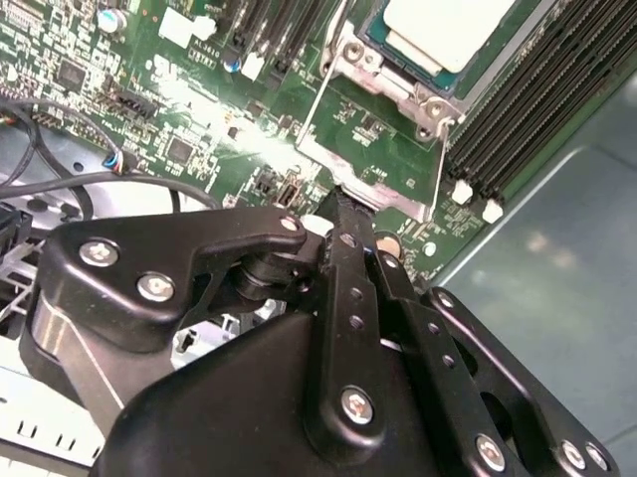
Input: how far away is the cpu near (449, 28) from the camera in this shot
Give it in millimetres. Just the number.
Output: 163
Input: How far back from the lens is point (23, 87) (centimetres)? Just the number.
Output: 18.8
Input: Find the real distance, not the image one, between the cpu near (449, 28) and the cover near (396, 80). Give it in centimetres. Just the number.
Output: 2.9
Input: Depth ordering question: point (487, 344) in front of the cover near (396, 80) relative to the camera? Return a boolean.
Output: True
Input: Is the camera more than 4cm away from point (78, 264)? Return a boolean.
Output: True
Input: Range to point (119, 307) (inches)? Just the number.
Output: 2.5
